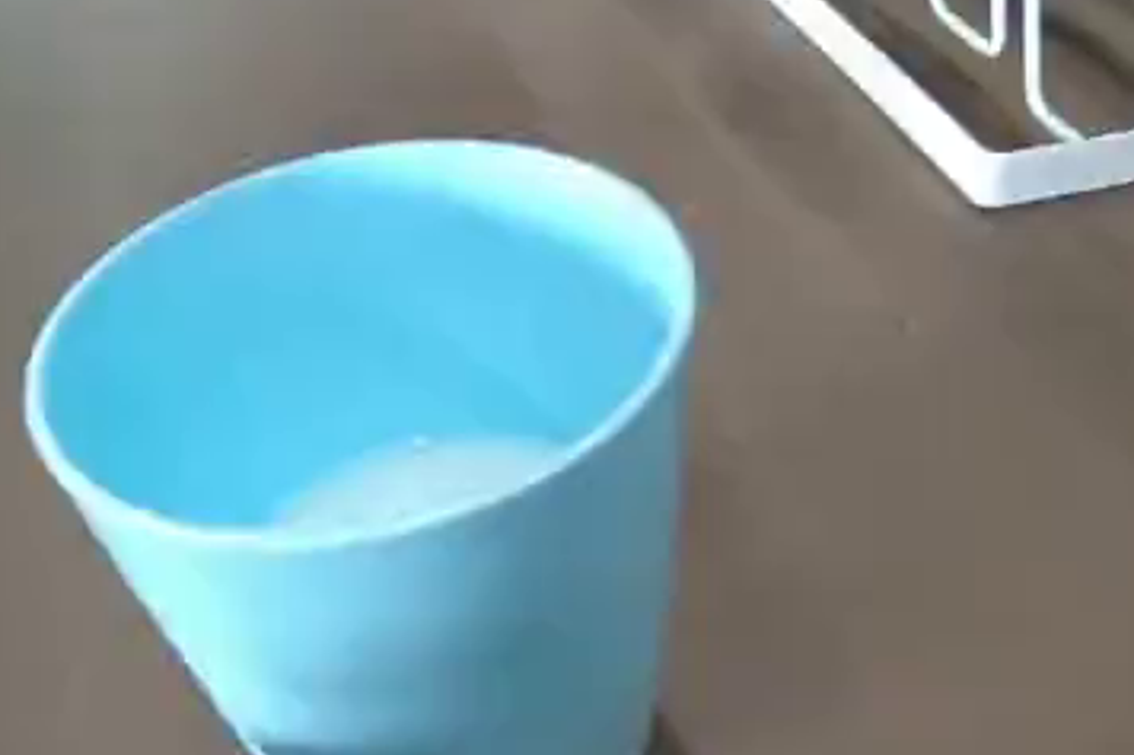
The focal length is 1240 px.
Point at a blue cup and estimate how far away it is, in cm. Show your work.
Location: (358, 406)
Opposite edges: (245, 180), (642, 754)
Size in pixels = √((642 - 245)² + (754 - 180)²) = 698 px
True size ≈ 9.6 cm
Distance = focal length × true size / size in pixels = 1240 × 9.6 / 698 = 17.1 cm
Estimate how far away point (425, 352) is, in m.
0.178
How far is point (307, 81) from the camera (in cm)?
38.9
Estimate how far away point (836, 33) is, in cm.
36.7
